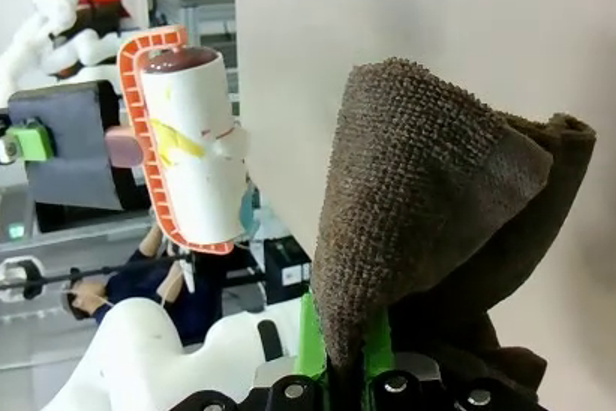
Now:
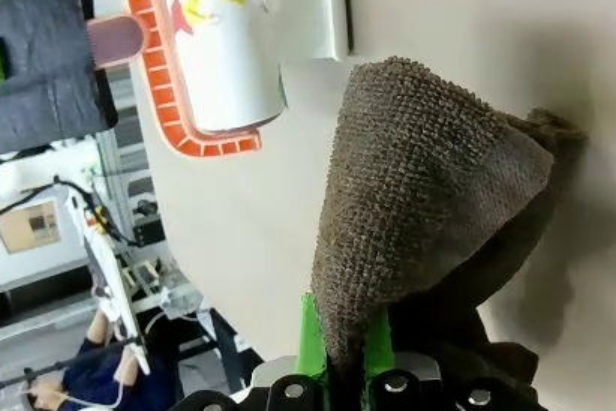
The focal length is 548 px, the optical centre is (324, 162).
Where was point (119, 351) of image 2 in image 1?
[167, 266]
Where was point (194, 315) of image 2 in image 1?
[247, 244]
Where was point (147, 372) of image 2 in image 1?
[191, 290]
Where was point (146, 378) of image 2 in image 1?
[189, 296]
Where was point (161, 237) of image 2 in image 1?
hidden
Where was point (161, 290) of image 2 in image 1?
hidden
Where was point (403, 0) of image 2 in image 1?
out of view
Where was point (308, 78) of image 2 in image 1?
out of view
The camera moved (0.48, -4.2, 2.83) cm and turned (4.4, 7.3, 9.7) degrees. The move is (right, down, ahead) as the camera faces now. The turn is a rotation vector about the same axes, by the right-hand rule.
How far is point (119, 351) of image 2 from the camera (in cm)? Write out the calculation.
In image 1: (167, 266)
Lens distortion: too large to triangulate
Estimated depth ≈ 213.9 cm
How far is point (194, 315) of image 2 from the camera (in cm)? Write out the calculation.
In image 1: (247, 244)
Lens distortion: too large to triangulate
Estimated depth ≈ 240.4 cm
